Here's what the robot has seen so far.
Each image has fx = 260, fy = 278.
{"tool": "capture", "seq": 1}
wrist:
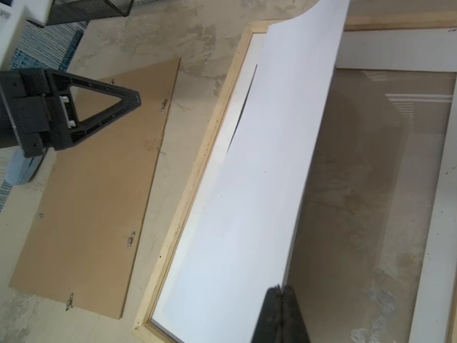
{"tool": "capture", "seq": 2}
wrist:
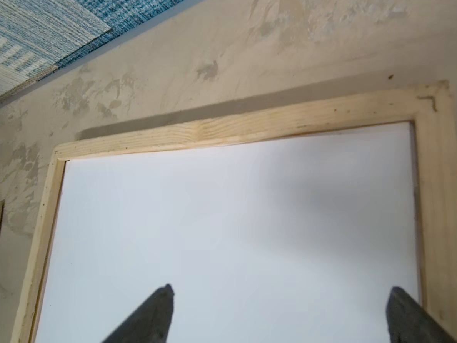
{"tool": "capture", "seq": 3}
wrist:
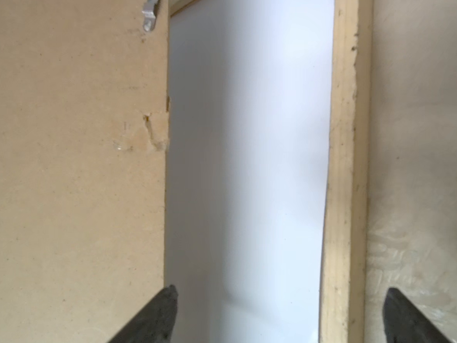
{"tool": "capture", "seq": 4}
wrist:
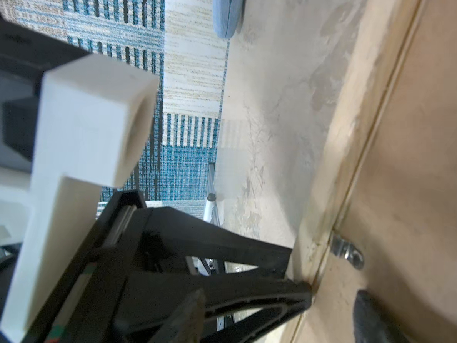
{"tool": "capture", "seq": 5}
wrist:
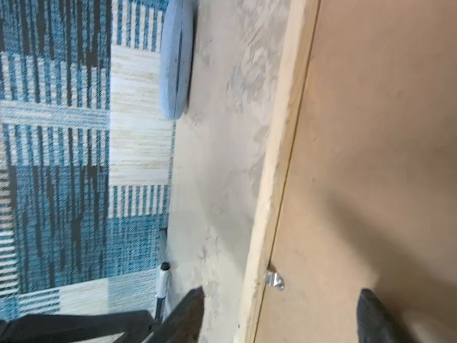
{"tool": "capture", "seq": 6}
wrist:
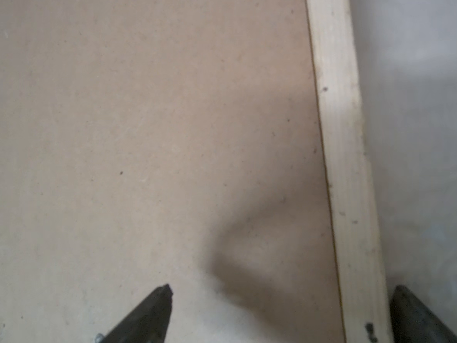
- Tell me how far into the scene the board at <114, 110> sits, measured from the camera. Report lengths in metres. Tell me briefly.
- About 0.149 meters.
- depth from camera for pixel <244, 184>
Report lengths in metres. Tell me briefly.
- Approximately 0.116 meters.
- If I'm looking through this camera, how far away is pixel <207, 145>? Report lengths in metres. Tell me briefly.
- About 0.122 meters from the camera.
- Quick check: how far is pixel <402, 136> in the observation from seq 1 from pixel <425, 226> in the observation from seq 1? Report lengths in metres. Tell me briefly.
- Approximately 0.089 meters.
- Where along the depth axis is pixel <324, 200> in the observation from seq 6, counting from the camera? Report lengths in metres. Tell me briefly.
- Close to 0.100 meters.
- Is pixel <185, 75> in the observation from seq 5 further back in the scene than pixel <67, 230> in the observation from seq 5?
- no
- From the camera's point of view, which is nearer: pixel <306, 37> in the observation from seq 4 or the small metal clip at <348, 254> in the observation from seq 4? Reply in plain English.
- Going with the small metal clip at <348, 254> in the observation from seq 4.
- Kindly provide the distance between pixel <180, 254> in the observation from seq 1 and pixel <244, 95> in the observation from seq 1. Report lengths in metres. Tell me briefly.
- It comes to 0.223 meters.
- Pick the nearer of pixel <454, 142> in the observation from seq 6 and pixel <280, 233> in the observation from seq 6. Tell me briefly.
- pixel <454, 142> in the observation from seq 6
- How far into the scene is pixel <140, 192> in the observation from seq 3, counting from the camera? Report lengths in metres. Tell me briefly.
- Close to 0.155 meters.
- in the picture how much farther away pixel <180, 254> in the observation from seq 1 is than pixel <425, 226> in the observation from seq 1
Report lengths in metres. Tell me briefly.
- Roughly 0.148 meters farther from the camera.
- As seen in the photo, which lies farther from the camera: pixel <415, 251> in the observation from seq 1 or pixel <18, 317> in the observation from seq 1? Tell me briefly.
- Probably pixel <18, 317> in the observation from seq 1.
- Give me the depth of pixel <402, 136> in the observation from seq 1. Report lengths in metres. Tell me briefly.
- 0.248 meters, roughly.
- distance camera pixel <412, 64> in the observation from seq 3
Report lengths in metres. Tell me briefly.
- That's 0.116 meters.
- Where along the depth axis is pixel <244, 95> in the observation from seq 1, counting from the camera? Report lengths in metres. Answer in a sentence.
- The camera is 0.380 meters from pixel <244, 95> in the observation from seq 1.
